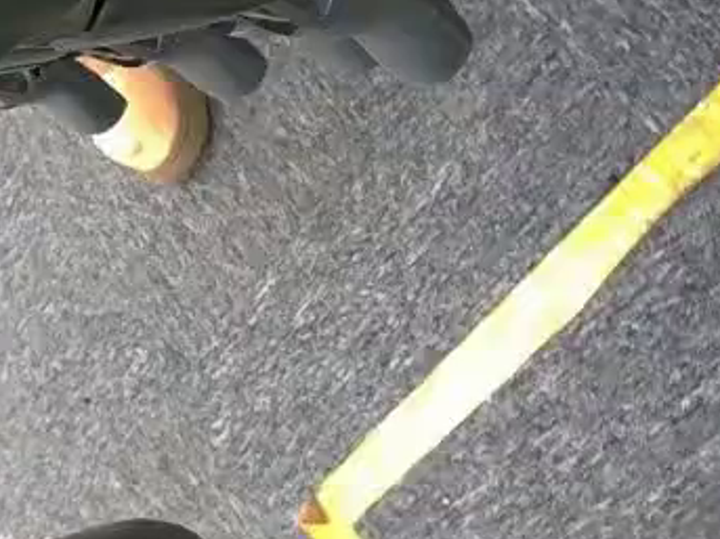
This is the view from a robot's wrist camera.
The camera is separated from the surface at (555, 72) by 63.1 centimeters.
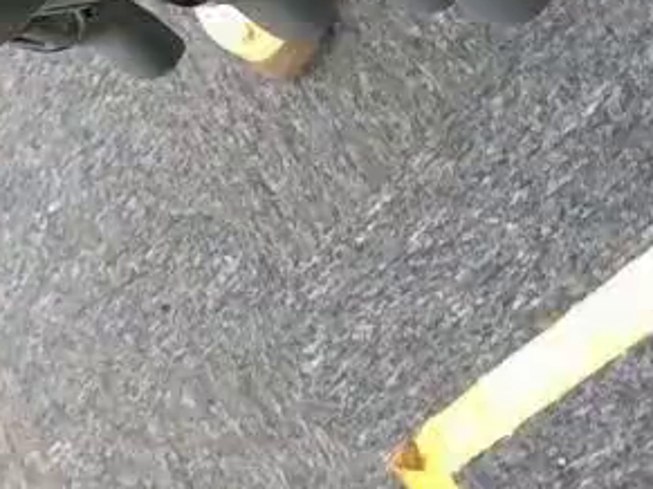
The camera is separated from the surface at (234, 263) by 85.7 centimeters.
